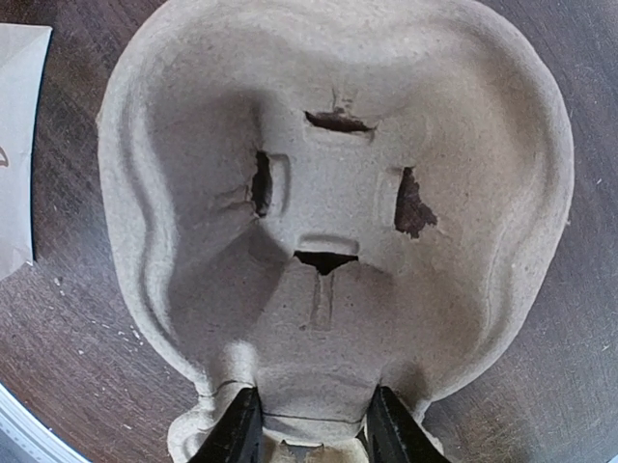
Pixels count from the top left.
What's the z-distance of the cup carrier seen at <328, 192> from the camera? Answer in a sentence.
The cup carrier seen at <328, 192> sits about 9.9 centimetres away.

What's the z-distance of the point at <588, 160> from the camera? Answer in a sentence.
The point at <588, 160> sits about 9.6 centimetres away.

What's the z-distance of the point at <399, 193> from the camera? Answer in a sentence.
The point at <399, 193> sits about 9.8 centimetres away.

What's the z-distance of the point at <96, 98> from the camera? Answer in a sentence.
The point at <96, 98> sits about 9.5 centimetres away.

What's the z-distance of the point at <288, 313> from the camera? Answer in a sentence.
The point at <288, 313> sits about 9.2 centimetres away.

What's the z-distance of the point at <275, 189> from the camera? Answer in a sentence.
The point at <275, 189> sits about 9.9 centimetres away.

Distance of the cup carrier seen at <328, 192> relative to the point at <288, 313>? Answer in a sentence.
I'd say 3.8 centimetres.

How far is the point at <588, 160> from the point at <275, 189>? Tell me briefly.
~12.1 centimetres

